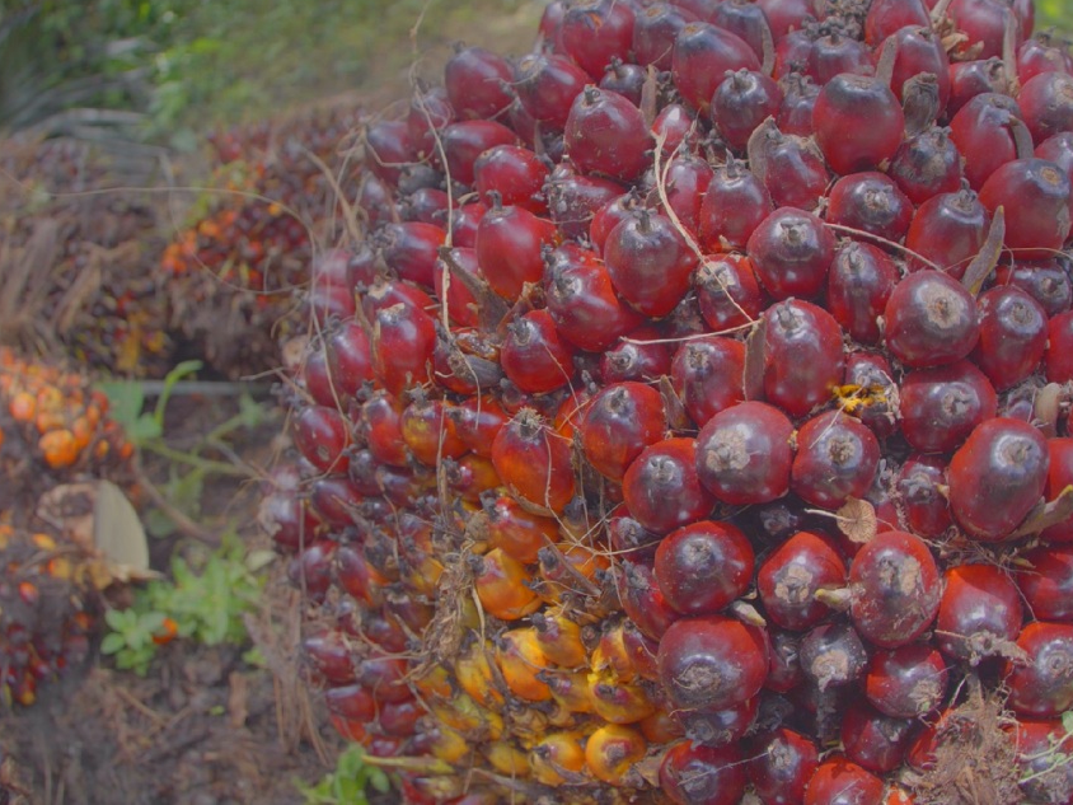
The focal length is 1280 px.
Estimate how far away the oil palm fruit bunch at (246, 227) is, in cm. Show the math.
Endpoints: (347, 109), (227, 379)
Actual size: about 25.6 cm
Size in pixels = sqrt((347 - 227)^2 + (379 - 109)^2) = 295 px
Distance from the camera = focal length * actual size / size in pixels = 1280 * 25.6 / 295 = 111.1 cm
